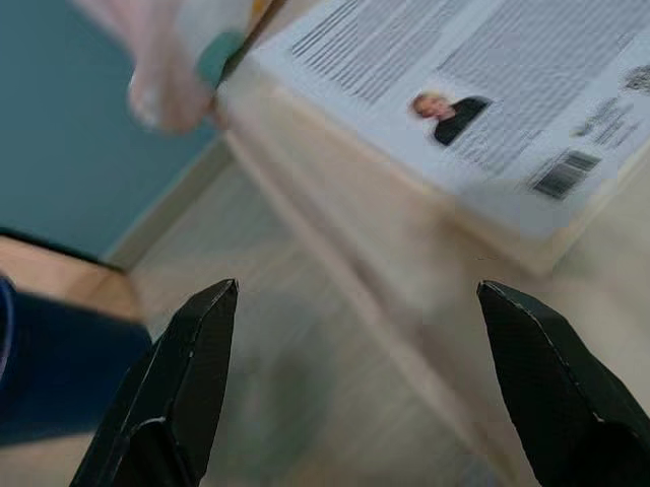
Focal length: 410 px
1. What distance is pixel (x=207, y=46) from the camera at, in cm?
approximately 29.3 centimeters
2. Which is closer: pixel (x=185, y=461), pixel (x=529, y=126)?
pixel (x=185, y=461)
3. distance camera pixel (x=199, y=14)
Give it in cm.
approximately 27.6 centimeters
